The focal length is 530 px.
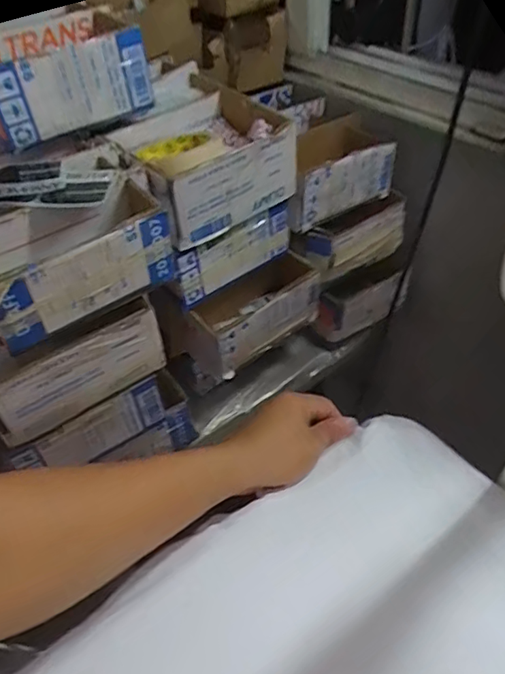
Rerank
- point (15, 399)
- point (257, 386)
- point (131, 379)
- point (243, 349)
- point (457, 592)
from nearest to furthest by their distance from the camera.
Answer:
point (457, 592) → point (15, 399) → point (131, 379) → point (243, 349) → point (257, 386)

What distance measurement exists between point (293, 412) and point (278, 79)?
1.896 feet

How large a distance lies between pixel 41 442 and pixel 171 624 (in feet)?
0.629

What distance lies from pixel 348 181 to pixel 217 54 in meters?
0.253

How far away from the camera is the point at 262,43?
2.468ft

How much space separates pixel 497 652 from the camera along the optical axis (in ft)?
1.135

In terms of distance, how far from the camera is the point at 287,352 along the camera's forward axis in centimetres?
72.9

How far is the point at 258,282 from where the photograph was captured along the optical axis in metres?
0.623

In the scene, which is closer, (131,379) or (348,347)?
(131,379)

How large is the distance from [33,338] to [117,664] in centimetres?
23.8

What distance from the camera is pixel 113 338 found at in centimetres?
44.3

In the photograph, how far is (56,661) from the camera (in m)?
0.364

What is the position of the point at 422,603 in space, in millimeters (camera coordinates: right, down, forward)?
(117, 183, 366)

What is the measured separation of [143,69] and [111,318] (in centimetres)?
25.1

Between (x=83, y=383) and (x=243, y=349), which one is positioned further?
(x=243, y=349)

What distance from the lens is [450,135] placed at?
57.0 centimetres

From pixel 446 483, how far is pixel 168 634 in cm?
24.5

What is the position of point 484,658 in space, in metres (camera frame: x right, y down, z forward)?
(0.150, 0.207, 0.343)

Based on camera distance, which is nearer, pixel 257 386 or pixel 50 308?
pixel 50 308

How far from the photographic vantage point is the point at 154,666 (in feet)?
1.165

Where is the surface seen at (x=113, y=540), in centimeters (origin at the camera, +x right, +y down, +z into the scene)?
(-9.1, 13.4, 34.9)

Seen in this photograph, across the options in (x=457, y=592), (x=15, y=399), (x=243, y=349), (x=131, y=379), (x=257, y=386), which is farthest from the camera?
(x=257, y=386)

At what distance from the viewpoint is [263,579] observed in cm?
39.0
